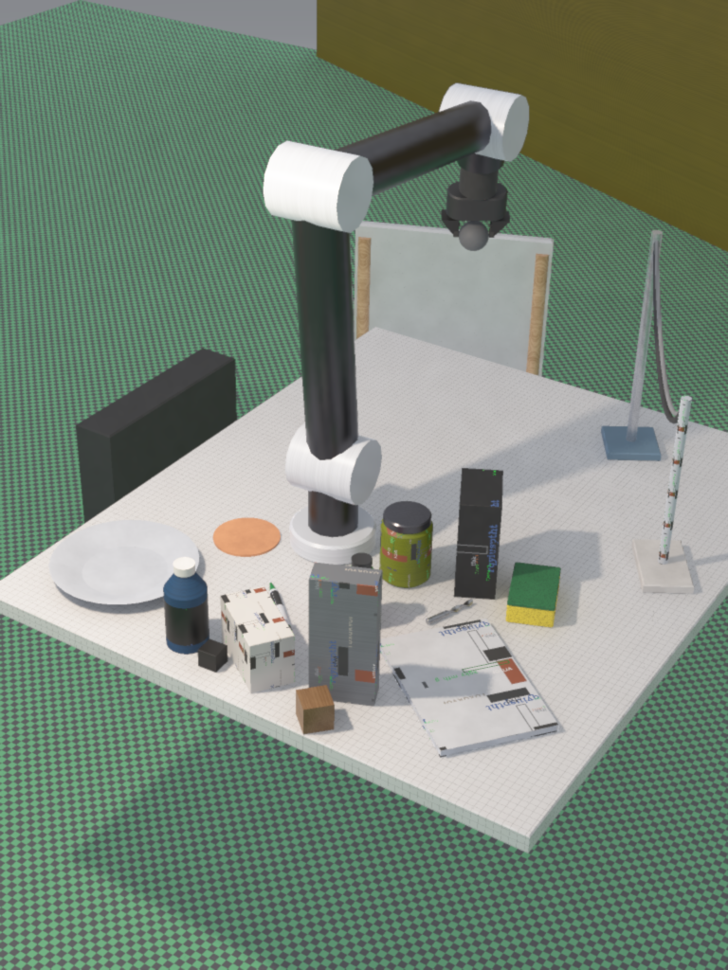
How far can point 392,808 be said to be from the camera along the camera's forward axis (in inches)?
120.68

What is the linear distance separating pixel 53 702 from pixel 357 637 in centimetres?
142.9

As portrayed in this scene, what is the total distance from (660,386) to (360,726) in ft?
2.445

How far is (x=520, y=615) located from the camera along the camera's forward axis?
2.276 meters

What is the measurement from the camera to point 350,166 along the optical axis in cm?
204.7

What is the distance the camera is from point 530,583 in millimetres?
2308

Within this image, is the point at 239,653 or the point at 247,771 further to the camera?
the point at 247,771

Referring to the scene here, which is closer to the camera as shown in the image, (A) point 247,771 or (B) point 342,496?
(B) point 342,496

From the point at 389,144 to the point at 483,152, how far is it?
30.4 centimetres

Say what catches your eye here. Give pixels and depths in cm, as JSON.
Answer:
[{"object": "bottle", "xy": [186, 608], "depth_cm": 216.8}, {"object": "ball", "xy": [473, 235], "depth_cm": 260.8}]

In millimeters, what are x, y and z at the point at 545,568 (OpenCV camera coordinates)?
(269, 124, 2342)

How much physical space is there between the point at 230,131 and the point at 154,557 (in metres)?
4.232

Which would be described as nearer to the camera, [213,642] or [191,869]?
[213,642]

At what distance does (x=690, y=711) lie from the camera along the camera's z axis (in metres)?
3.330

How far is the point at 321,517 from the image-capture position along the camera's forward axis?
7.842 feet

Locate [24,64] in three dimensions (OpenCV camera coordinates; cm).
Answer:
(-151.2, -187.0, 703.0)

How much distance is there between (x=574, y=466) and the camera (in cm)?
266.4

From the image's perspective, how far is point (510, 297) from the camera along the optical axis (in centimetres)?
338.0
